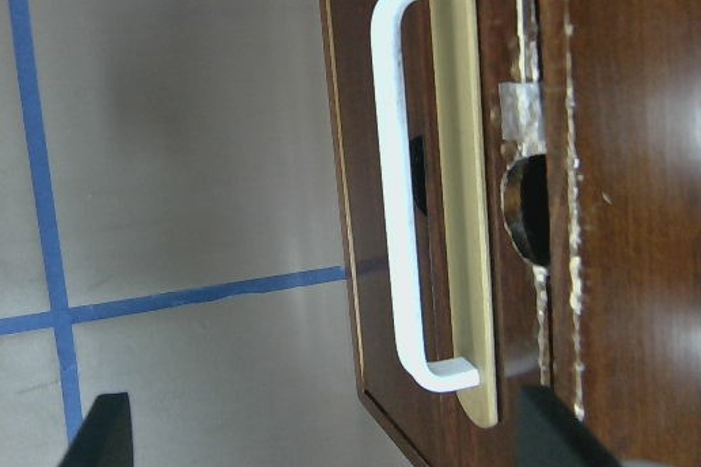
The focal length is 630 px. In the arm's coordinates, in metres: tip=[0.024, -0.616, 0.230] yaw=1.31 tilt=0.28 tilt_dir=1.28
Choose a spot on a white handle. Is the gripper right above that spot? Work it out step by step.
White handle: pixel (448, 375)
Where the gripper would land: (186, 229)
Offset right in the picture ≈ 0.084 m
Offset up in the picture ≈ -0.037 m
Picture right, in the arm's axes = (cos(yaw), sin(yaw)) = (cos(1.31), sin(1.31)) = (0.258, 0.966)
Picture up, in the arm's axes = (-sin(yaw), cos(yaw)) = (-0.966, 0.258)
Move = offset right × picture right + offset up × picture up = 0.084 × (0.258, 0.966) + (-0.037) × (-0.966, 0.258) = (0.057, 0.072) m
Goal = tip + move = (0.024, -0.616) + (0.057, 0.072) = (0.081, -0.544) m
Length of the move = √(0.057² + 0.072²) = 0.092 m
Lined up (within 0.02 m)? 0.092 ≥ 0.02, so no
